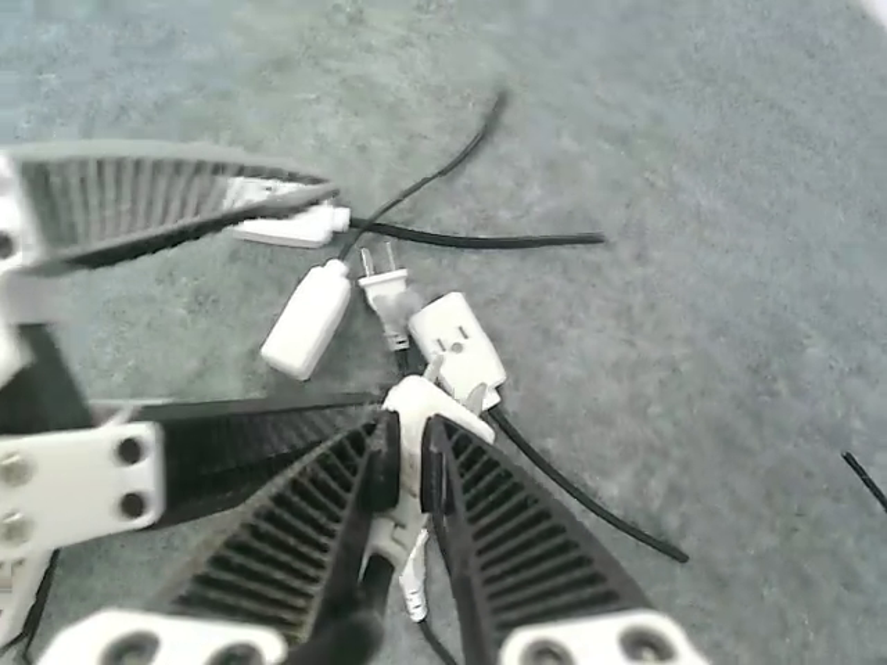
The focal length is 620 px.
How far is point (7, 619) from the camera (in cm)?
25.7
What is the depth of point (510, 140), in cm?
33.2
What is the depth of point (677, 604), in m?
0.310
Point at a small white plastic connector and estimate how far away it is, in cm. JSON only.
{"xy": [302, 331], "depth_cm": 27.6}
